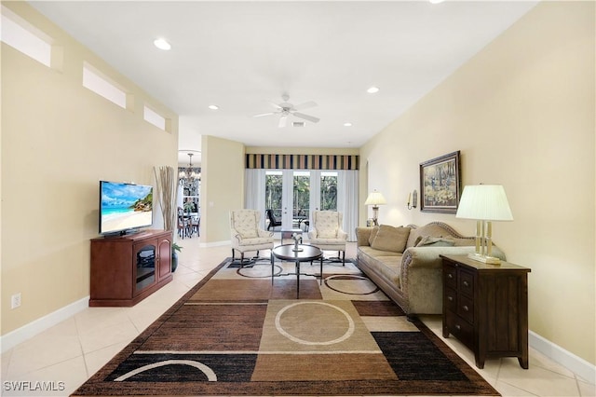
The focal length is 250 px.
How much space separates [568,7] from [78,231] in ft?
16.4

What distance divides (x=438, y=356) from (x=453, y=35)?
3.02m

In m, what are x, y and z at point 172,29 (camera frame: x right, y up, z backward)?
(-1.24, 1.67, -2.48)

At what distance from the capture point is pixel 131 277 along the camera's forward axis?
295 cm

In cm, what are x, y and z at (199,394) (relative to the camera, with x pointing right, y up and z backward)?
(-64, -127, -163)

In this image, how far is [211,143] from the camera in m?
6.68

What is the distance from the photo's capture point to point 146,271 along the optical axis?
10.8ft

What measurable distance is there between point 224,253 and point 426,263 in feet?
15.1

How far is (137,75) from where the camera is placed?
346 centimetres

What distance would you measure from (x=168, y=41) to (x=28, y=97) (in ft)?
4.46

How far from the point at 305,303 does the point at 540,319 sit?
222 cm

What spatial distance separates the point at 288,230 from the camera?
795cm

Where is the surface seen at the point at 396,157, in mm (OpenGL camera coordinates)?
(2028, 855, -5164)

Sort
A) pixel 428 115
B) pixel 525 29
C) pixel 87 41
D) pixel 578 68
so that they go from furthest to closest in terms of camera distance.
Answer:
pixel 428 115, pixel 87 41, pixel 525 29, pixel 578 68

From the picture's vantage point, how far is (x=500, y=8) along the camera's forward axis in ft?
7.22

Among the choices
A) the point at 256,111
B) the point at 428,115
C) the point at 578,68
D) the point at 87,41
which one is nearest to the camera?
the point at 578,68

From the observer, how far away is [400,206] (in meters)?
4.90

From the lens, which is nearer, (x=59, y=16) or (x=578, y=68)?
(x=578, y=68)

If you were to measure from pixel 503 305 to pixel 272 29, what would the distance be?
3.13 m

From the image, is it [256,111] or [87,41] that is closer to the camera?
[87,41]

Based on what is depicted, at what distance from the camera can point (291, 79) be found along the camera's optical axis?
11.4 feet

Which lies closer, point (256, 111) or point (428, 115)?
point (428, 115)

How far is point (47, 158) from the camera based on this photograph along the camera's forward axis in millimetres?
2420
